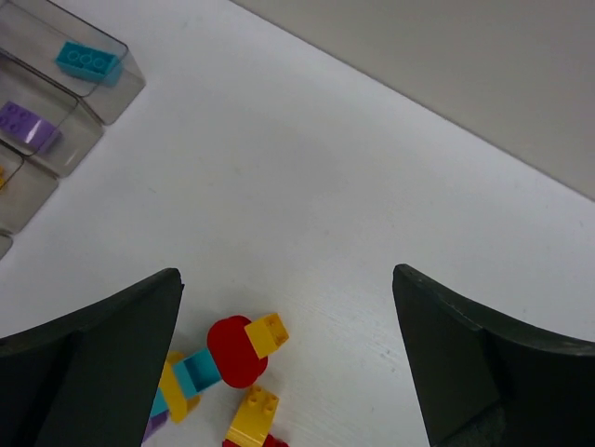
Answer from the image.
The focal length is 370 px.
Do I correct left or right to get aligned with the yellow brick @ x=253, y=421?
Looks like left.
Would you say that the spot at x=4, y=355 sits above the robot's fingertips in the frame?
No.
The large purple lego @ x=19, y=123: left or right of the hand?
Should be left.
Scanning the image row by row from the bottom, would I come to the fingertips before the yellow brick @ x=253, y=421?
No.
